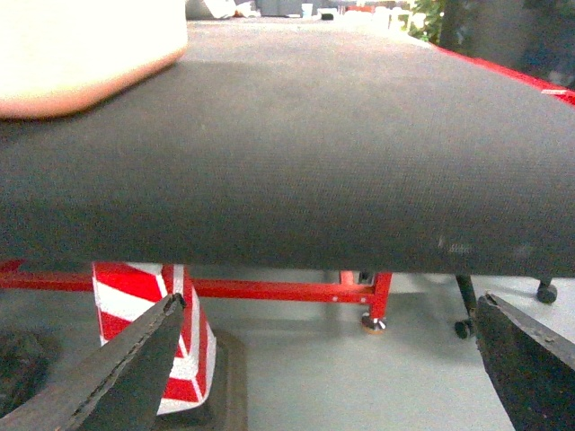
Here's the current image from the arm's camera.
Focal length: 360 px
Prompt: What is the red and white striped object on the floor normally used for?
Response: Warning people or marking off an area

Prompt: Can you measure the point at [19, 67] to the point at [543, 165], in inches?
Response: 12.1

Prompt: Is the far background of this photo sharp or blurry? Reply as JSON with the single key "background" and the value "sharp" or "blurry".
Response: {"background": "blurry"}

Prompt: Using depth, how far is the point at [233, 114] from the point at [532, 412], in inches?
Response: 9.5

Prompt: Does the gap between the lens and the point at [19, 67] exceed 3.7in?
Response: Yes.

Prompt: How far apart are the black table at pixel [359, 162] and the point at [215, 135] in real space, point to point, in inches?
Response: 3.6

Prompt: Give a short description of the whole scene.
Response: A dark, flat work surface stretches across the view, with a pale, rounded object resting on it at the upper left. Beneath it are red metal bars, a red and white striped object and small wheels on a smooth grey-green floor. Two dark gripper fingers reach in from the lower left and right.

